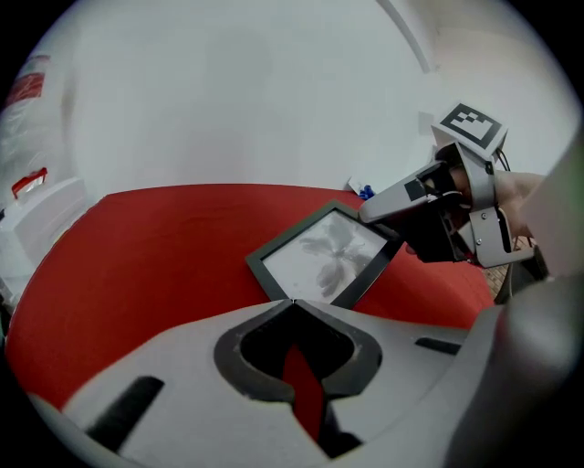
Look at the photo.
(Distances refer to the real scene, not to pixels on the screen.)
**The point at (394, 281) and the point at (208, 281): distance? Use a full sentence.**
Taking depth into account, the point at (394, 281) and the point at (208, 281) are 10.2 in apart.

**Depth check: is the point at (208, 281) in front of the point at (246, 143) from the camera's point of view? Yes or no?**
yes

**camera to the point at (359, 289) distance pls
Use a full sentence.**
The estimated depth of the point at (359, 289) from the camera is 4.8 in.

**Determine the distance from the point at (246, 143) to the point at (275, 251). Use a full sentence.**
As the crow flies, the point at (246, 143) to the point at (275, 251) is 16.4 in.

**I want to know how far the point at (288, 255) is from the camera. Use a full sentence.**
In this image, the depth of the point at (288, 255) is roughly 6.1 in.

